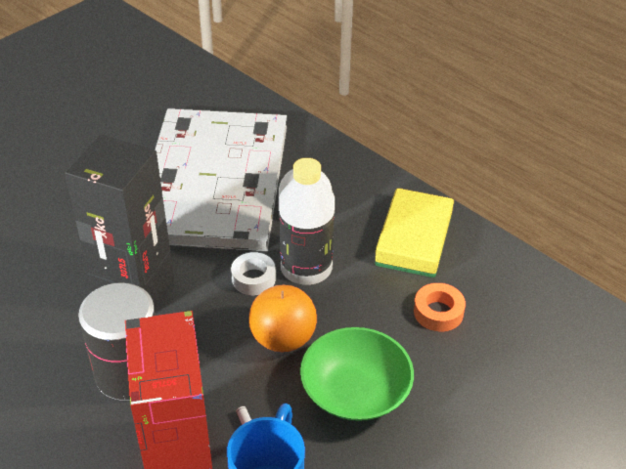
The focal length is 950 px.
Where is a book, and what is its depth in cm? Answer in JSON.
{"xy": [220, 177], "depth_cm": 122.8}
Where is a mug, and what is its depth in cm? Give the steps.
Pixel: (267, 444)
Edges: (232, 436), (300, 436)
Apparent span = 300 - 232 = 68 px
Actual span: about 6.3 cm
Distance = focal length * actual span / apparent span = 950 * 6.3 / 68 = 88.0 cm
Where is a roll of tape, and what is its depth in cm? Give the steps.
Pixel: (436, 318)
Edges: (414, 307), (464, 307)
Apparent span = 464 - 414 = 50 px
Actual span: about 5.6 cm
Distance = focal length * actual span / apparent span = 950 * 5.6 / 50 = 106.4 cm
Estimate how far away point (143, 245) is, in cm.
102.5
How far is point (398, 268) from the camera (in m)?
1.138
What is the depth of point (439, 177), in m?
2.479
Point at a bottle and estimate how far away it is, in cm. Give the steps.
Pixel: (306, 225)
Edges: (280, 221), (333, 221)
Apparent span = 333 - 280 = 53 px
Actual span: about 5.9 cm
Distance = focal length * actual span / apparent span = 950 * 5.9 / 53 = 105.8 cm
